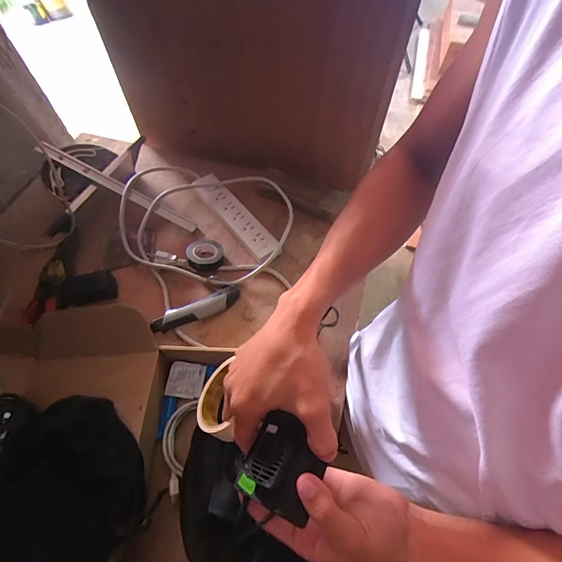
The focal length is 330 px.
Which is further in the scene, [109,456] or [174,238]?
[174,238]

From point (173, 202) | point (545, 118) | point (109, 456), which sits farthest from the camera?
point (173, 202)

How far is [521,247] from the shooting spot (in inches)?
7.55

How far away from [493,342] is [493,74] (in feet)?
0.578

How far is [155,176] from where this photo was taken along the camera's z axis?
677 millimetres

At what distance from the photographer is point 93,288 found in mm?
536

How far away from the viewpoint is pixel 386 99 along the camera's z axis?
1.958 ft

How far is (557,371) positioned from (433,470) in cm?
17.9

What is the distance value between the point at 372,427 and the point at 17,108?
2.872 ft

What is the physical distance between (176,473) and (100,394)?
140 millimetres

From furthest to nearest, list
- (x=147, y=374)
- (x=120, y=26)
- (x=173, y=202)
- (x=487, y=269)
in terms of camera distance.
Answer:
(x=173, y=202) > (x=120, y=26) > (x=147, y=374) > (x=487, y=269)

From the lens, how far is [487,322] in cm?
21.7

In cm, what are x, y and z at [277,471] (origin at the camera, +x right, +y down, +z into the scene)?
(-0.2, 15.3, 26.4)

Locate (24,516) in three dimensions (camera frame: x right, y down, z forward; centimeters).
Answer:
(-23.9, 21.9, 30.8)

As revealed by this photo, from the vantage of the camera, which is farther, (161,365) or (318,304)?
(161,365)

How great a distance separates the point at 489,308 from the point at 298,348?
0.142m

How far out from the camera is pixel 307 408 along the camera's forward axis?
0.265 m

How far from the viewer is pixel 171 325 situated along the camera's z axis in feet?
1.716

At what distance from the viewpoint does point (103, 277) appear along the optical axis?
0.545 meters

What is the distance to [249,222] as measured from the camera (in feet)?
2.016

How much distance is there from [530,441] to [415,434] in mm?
115

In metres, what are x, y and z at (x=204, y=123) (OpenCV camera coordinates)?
(-0.170, -0.351, 0.736)

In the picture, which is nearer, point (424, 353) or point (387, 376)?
point (424, 353)
